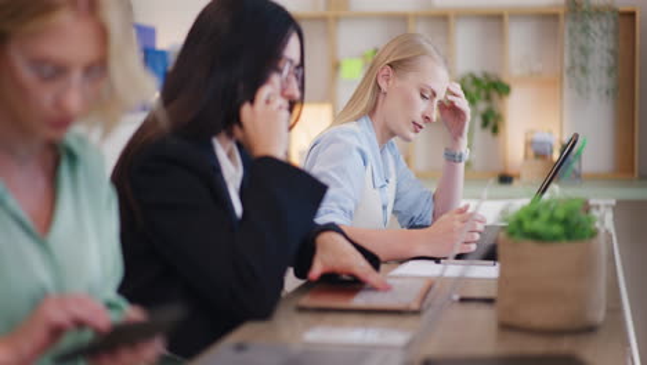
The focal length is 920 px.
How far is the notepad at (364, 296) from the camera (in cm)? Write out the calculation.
Edge pixels: (303, 295), (428, 294)
Real size ≈ 22.5 cm
Apparent size = √((428 − 303)² + (295 − 294)²) = 125 px
Depth = focal length × real size ÷ apparent size = 920 × 22.5 ÷ 125 = 165.6 cm
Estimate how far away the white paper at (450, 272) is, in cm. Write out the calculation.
Edge pixels: (395, 267), (498, 270)
Real size ≈ 23.0 cm
Apparent size = √((498 − 395)² + (270 − 267)²) = 103 px
Depth = focal length × real size ÷ apparent size = 920 × 23.0 ÷ 103 = 205.4 cm
